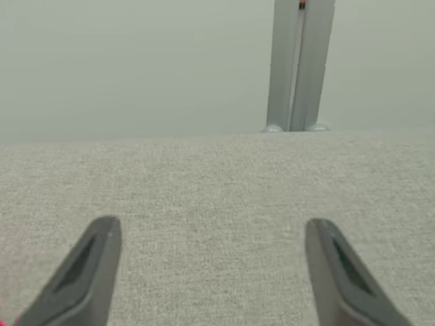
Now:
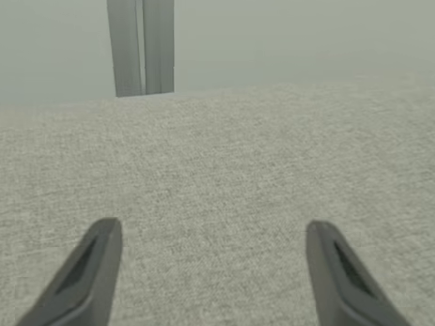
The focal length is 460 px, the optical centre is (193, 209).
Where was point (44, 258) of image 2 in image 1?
[288, 246]
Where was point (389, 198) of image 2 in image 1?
out of view
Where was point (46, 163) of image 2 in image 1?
[269, 183]
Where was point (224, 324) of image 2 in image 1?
[411, 299]
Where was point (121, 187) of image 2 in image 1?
[327, 206]
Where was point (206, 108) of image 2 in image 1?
[378, 150]
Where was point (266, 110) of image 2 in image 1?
[427, 156]
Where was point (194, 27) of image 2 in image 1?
[346, 67]
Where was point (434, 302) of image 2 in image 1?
out of view
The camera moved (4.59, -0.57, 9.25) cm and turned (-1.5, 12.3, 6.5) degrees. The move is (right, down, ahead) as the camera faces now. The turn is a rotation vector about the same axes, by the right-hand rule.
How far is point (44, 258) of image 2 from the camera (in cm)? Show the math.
Same point in image 1: (288, 246)
Lens distortion: small
Corrected for the turn = (288, 246) rotated by (1.5, -12.3, -6.5) degrees = (191, 228)
Shift in x = 191 - 44 = 147 px
Pixels from centre = 191 - 193 = -2 px
Depth = (focal length × move right - pixels from centre × move ahead) / shift = (460 × 4.59 - (-2) × 9.25) / 147 = (2111.4 - (-18.5)) / 147 = 2129.9 / 147 = 14.5 cm
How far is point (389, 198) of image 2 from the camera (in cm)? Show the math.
Same point in image 1: out of view, so can't triangulate
Depth ≈ 17.5 cm
